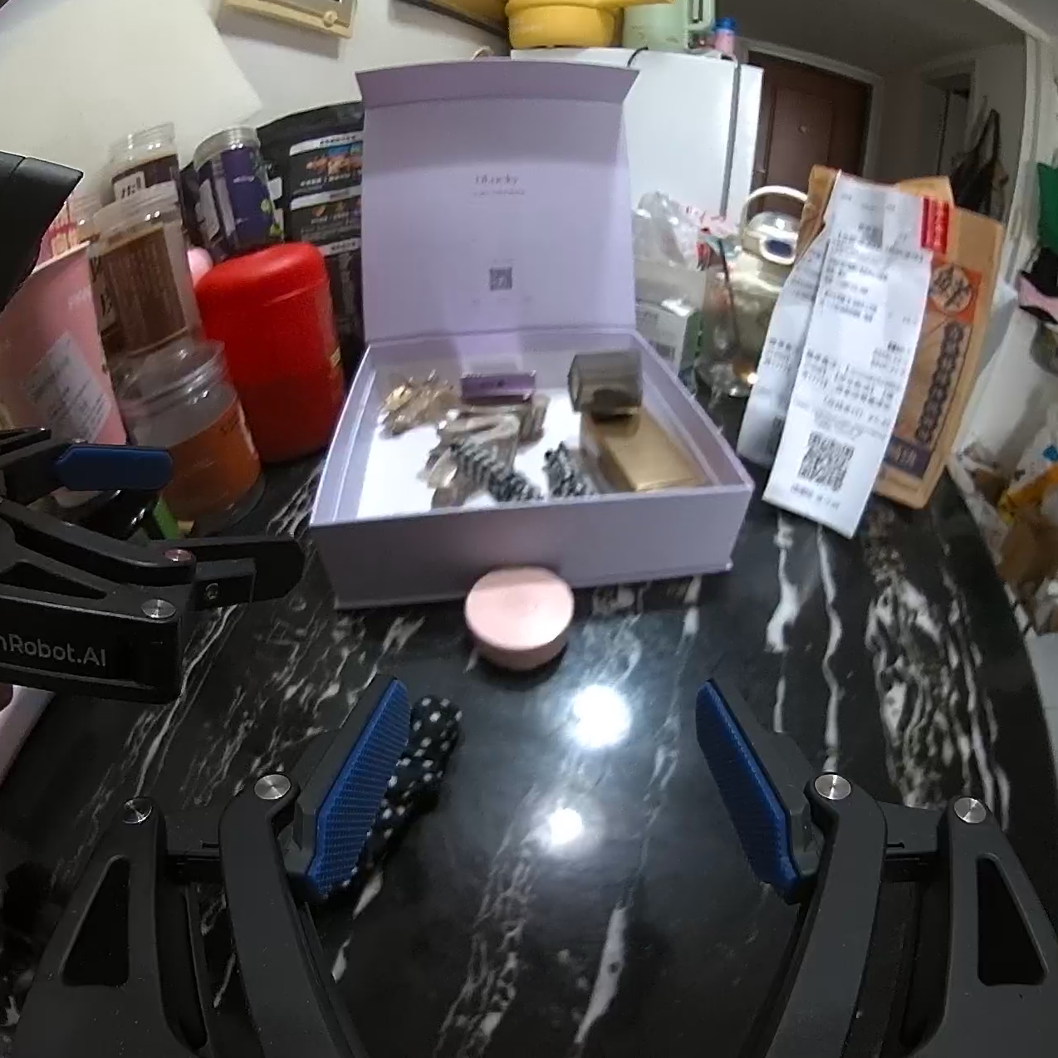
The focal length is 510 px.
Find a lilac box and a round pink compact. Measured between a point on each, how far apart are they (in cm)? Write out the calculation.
Lilac box: at (531, 543), depth ≈ 24.6 cm
Round pink compact: at (520, 614), depth ≈ 23.1 cm
Offset in the image plane ≈ 3.3 cm
Depth offset = 24.6 − 23.1 = 1.5 cm
Straight-line distance = √(offset in the image plane² + depth offset²) = √(3.3² + 1.5²) = 3.6 cm
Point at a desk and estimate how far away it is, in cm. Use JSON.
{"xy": [854, 686], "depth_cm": 22.7}
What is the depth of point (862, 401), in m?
0.283
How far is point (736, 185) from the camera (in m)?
0.789
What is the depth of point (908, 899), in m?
0.143
